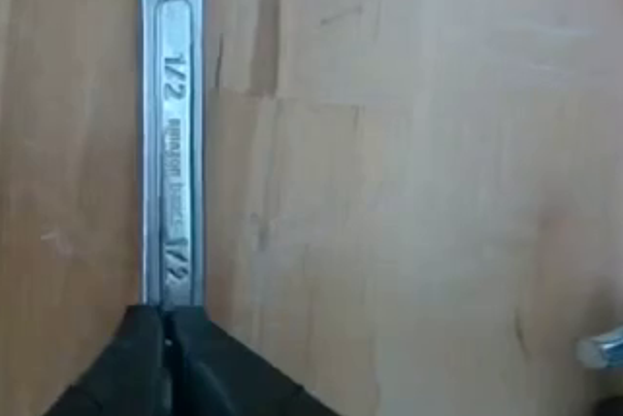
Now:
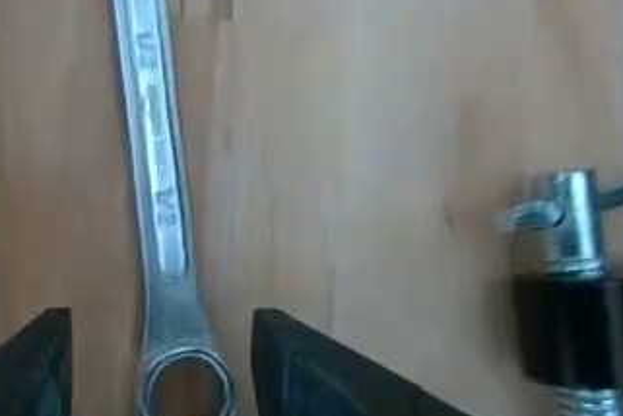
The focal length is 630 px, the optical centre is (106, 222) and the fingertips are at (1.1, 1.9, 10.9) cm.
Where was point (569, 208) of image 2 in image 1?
out of view
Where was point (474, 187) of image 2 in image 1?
[554, 309]
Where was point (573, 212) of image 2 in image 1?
out of view
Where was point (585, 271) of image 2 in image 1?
out of view
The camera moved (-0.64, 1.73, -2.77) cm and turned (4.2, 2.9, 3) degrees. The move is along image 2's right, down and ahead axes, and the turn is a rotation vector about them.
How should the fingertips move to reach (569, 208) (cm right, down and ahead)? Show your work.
Same point in image 1: out of view, so can't triangulate
Depth by eye ≈ 12.3 cm
Right of the camera ≈ 9.2 cm
Down from the camera ≈ -0.3 cm
Offset = (right, down, depth) − fingertips = (9.2, -0.3, 12.3) − (1.1, 1.9, 10.9) = (8.1, -2.2, 1.4) cm
Between the fingers? no
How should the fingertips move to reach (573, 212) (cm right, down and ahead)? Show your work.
Same point in image 1: out of view, so can't triangulate
Depth by eye ≈ 12.2 cm
Right of the camera ≈ 9.2 cm
Down from the camera ≈ -0.2 cm
Offset = (right, down, depth) − fingertips = (9.2, -0.2, 12.2) − (1.1, 1.9, 10.9) = (8.1, -2.1, 1.3) cm
Between the fingers? no
